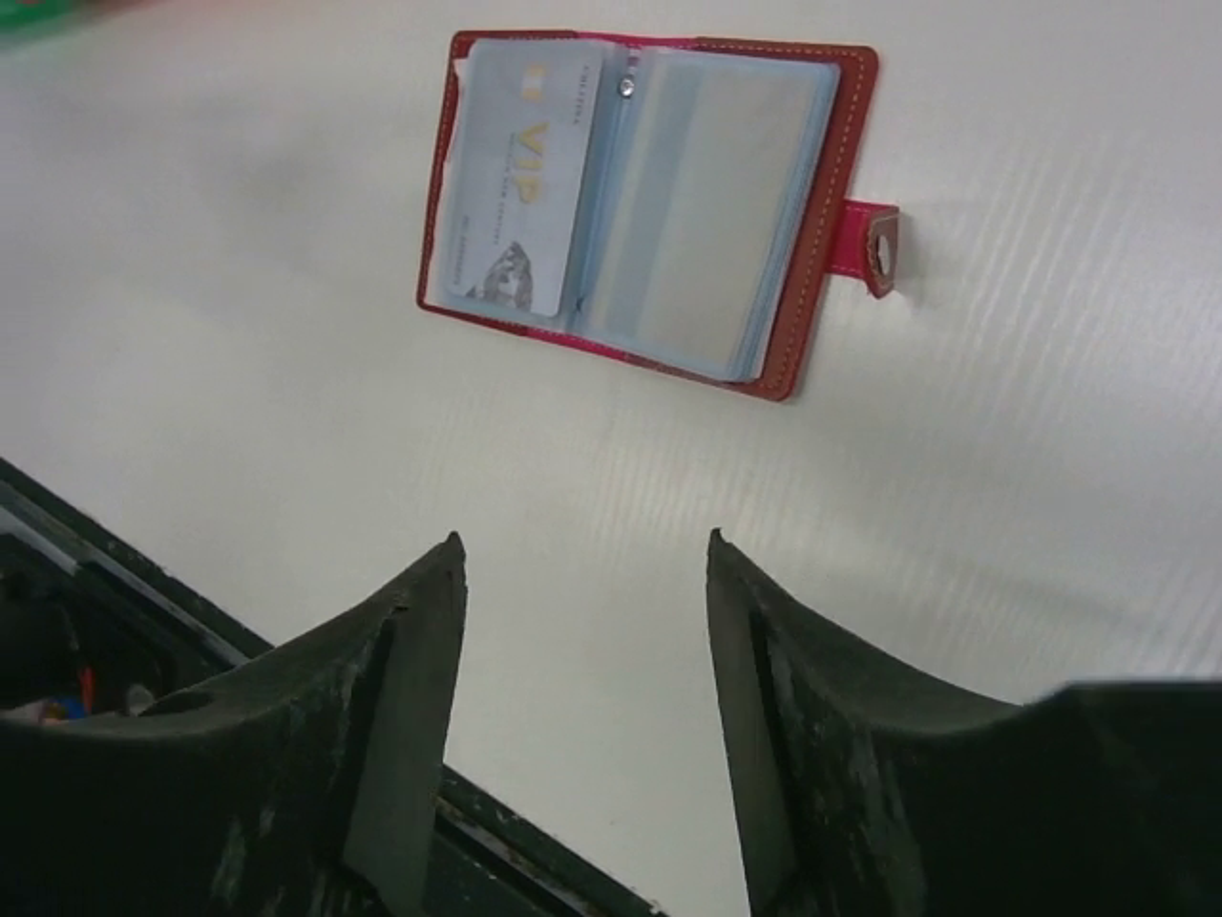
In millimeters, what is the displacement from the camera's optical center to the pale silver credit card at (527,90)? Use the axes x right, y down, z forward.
(-30, -128, 257)

